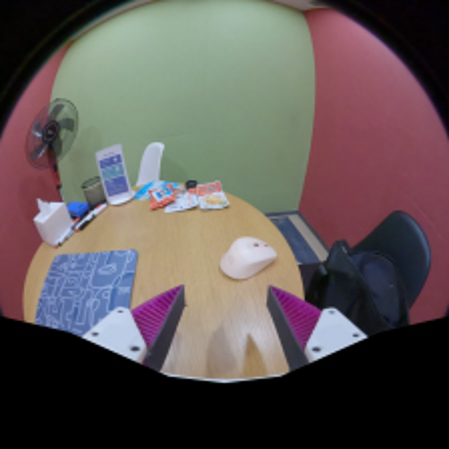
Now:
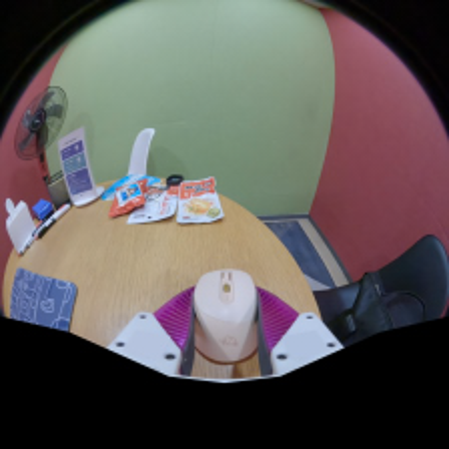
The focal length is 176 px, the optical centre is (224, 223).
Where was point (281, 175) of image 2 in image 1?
[270, 176]
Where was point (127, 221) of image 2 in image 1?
[164, 211]
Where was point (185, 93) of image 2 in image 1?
[184, 109]
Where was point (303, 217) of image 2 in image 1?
[293, 213]
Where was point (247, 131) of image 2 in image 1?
[238, 140]
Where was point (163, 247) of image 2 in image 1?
[195, 223]
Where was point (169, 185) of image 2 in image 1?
[188, 187]
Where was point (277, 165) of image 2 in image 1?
[266, 168]
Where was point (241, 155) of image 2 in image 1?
[234, 161]
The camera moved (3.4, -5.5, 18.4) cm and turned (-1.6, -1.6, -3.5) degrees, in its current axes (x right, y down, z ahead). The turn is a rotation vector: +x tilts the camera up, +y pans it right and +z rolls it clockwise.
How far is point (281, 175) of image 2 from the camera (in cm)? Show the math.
In image 1: (270, 176)
Lens distortion: small
Without the rotation = (270, 176) rotated by (1.6, 1.6, 3.5) degrees = (279, 173)
Parallax in x = 279 - 281 = -2 px, too small to triangulate
Estimated depth ≈ 126.8 cm
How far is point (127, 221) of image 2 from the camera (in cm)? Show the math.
In image 1: (164, 211)
Lens distortion: too large to triangulate
Estimated depth ≈ 30.4 cm
